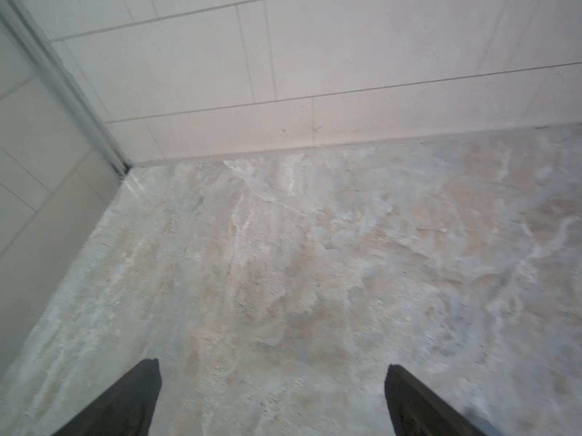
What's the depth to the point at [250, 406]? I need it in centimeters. Close to 21.3 cm.
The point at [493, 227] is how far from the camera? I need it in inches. The depth is 12.2 in.
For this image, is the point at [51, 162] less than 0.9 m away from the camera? yes
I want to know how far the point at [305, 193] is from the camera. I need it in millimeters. It's about 377 mm away.
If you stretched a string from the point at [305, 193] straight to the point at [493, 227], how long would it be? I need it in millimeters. roughly 235 mm
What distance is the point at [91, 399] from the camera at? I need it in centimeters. Close to 22.3 cm.
